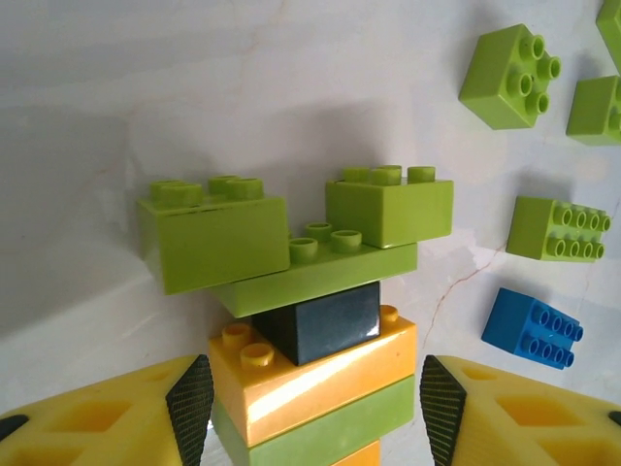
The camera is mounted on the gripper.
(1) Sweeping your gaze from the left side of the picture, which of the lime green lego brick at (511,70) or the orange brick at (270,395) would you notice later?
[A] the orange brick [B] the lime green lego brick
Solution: [B]
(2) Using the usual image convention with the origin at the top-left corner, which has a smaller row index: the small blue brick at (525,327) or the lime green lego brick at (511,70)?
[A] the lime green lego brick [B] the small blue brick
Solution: [A]
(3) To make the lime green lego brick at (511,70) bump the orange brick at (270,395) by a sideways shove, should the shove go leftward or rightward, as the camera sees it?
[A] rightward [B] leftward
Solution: [B]
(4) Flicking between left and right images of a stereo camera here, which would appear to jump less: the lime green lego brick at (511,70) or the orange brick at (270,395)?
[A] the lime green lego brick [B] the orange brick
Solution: [A]
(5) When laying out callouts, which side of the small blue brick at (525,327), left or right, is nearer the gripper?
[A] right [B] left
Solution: [B]
